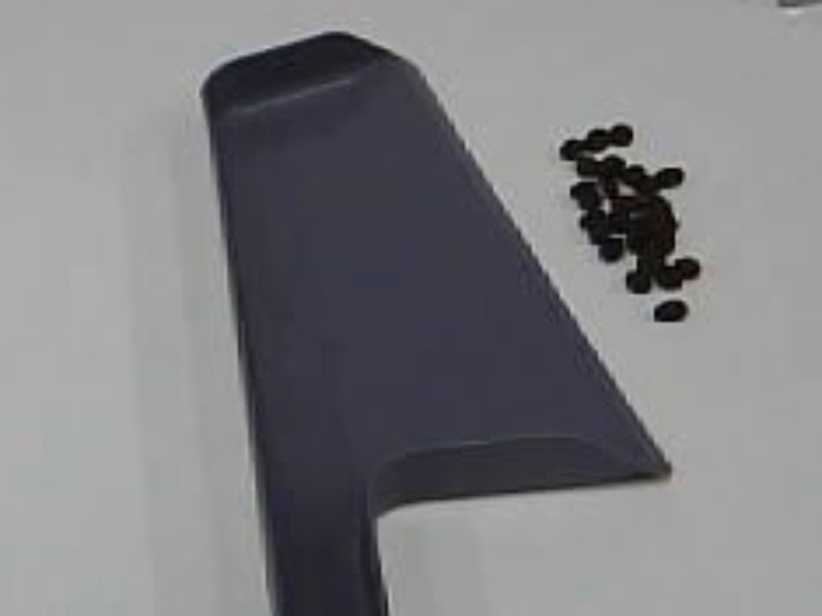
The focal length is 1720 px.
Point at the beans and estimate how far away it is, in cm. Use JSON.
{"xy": [638, 225], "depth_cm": 51.6}
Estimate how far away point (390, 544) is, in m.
0.45
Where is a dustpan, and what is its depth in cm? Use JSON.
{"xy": [407, 306], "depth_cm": 50.2}
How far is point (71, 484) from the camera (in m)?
0.47
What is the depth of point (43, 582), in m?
0.45
